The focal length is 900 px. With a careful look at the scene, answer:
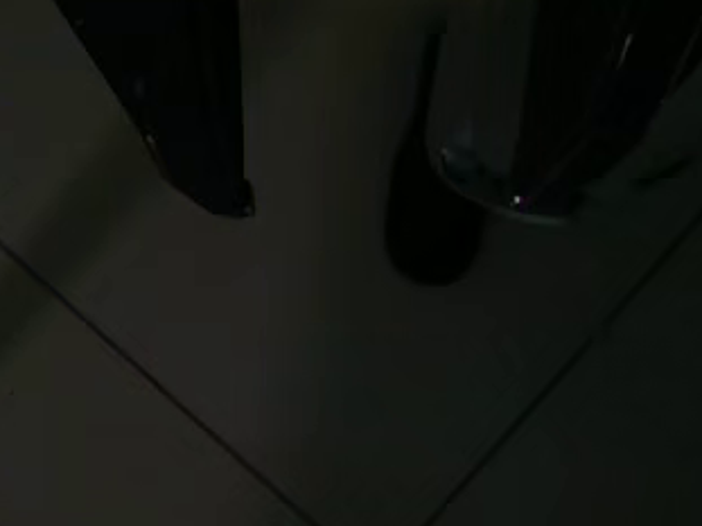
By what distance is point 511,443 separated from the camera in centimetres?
66.9

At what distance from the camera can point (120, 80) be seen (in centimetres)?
8.3

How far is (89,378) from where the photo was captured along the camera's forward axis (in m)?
0.675

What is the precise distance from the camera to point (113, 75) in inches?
3.25

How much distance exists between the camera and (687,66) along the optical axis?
80 millimetres

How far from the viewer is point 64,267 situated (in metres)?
0.678

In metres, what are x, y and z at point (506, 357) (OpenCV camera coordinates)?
(0.115, 0.071, 0.671)

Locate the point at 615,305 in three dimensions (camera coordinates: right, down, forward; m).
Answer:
(0.193, 0.032, 0.667)

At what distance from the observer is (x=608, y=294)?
666 millimetres

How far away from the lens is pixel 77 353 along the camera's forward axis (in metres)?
0.676

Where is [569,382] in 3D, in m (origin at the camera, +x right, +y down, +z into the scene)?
(0.161, 0.089, 0.670)

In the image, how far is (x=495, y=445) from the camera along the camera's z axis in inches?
26.34
